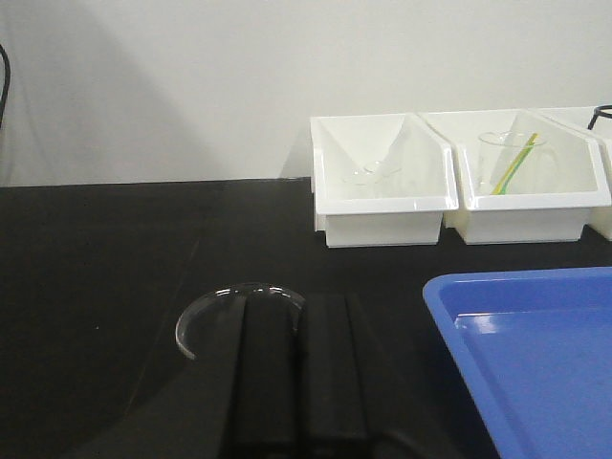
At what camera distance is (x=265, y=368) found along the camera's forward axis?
85 millimetres

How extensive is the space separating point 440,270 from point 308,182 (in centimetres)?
31.5

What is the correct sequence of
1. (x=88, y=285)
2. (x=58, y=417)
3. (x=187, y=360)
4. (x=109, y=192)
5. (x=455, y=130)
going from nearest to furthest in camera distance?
(x=58, y=417) < (x=187, y=360) < (x=88, y=285) < (x=455, y=130) < (x=109, y=192)

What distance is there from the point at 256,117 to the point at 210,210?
18.3 cm

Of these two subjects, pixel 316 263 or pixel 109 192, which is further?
pixel 109 192

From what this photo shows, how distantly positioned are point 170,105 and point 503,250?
0.528 meters

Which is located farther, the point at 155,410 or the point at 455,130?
the point at 455,130

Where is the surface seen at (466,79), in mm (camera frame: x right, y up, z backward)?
(270, 202, -727)

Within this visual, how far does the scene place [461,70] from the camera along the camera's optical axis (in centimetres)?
72.1

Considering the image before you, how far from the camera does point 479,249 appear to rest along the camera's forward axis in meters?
0.530

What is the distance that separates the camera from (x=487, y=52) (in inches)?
27.96

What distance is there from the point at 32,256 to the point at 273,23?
1.495 feet

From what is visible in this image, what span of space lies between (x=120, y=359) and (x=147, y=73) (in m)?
0.487

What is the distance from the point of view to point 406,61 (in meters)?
0.719

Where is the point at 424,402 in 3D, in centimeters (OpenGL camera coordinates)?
(9.5, -13.6, -33.7)

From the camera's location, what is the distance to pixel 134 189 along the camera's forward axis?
765mm

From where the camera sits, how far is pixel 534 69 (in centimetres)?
71.8

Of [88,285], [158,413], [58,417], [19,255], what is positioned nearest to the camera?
[158,413]

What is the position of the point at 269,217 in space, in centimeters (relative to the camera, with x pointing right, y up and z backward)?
(-2.9, -0.9, -63.7)

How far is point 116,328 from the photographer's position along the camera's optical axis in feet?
1.406

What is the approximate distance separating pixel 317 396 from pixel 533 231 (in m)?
0.525

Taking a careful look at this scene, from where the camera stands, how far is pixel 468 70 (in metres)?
0.721

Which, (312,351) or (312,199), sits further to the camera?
(312,199)
